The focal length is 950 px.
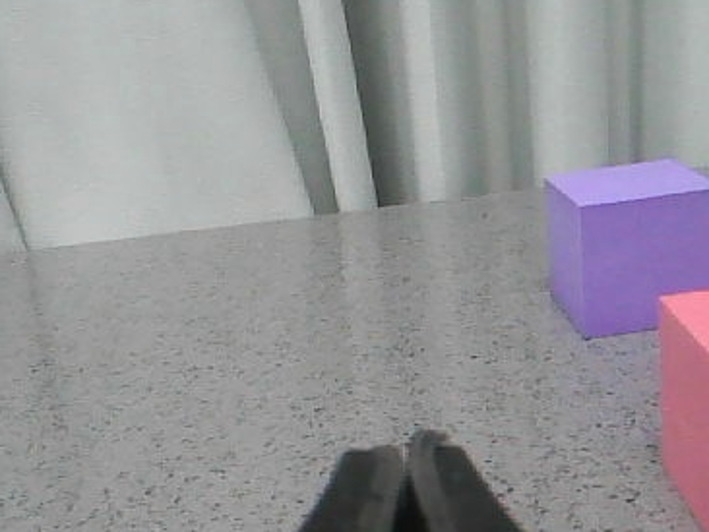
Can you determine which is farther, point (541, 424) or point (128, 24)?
point (128, 24)

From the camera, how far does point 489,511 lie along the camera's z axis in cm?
9.8

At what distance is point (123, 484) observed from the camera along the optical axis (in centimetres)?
33.5

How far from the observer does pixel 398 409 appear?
0.362 meters

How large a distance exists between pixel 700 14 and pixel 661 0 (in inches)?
1.11

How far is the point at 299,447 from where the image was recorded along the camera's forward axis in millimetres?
343

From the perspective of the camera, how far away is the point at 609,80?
2.167ft

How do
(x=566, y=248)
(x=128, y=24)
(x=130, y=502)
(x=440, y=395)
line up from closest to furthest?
(x=130, y=502) → (x=440, y=395) → (x=566, y=248) → (x=128, y=24)

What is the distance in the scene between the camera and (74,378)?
1.424ft

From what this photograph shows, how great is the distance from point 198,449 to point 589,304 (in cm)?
17.1

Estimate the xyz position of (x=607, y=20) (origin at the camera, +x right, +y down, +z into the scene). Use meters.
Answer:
(0.173, -0.168, 0.648)

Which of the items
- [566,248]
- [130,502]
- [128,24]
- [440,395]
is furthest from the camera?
[128,24]

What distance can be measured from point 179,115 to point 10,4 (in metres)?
0.122

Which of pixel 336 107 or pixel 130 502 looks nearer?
pixel 130 502

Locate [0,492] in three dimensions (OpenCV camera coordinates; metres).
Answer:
(-0.125, 0.080, 0.342)

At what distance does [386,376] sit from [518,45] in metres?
0.350

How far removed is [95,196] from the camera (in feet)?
2.168

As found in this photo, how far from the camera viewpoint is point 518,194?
650mm

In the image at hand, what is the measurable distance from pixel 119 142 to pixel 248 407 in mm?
323

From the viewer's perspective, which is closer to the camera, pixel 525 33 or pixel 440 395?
pixel 440 395

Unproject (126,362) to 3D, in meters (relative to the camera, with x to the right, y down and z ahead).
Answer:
(-0.105, 0.045, 0.444)

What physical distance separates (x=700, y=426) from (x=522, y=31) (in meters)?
0.450

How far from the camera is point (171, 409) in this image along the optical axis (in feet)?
1.276
